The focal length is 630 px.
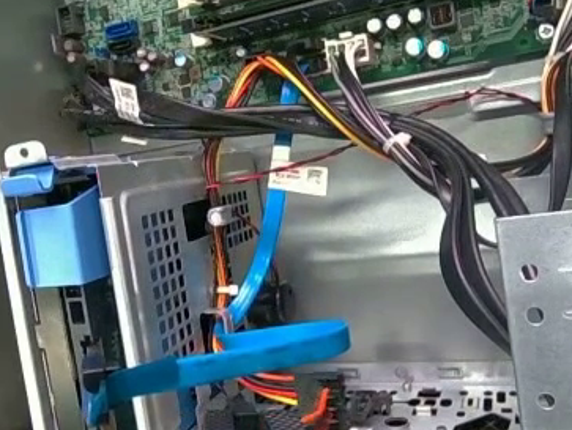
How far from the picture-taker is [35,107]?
1.008 ft

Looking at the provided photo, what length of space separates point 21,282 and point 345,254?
0.568 ft

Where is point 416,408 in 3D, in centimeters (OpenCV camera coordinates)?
(5.9, 8.8, 29.6)

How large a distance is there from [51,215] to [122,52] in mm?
160

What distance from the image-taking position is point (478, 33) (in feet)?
0.920

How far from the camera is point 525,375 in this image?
15.2cm

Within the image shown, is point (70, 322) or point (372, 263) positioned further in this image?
point (372, 263)

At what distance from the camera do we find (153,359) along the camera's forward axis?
21.5 cm

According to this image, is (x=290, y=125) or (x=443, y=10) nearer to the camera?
(x=290, y=125)

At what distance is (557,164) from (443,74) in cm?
8.7

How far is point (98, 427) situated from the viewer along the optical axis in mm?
205

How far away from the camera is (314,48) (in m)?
0.288

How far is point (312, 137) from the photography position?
0.269 m

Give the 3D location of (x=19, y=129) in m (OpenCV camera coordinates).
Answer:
(-0.131, -0.042, 0.293)

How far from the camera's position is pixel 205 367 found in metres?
0.163

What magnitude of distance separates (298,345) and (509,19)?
17.9 centimetres

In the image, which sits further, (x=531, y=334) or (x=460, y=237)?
(x=460, y=237)

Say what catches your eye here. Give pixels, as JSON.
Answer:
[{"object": "blue cable", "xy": [246, 366]}]
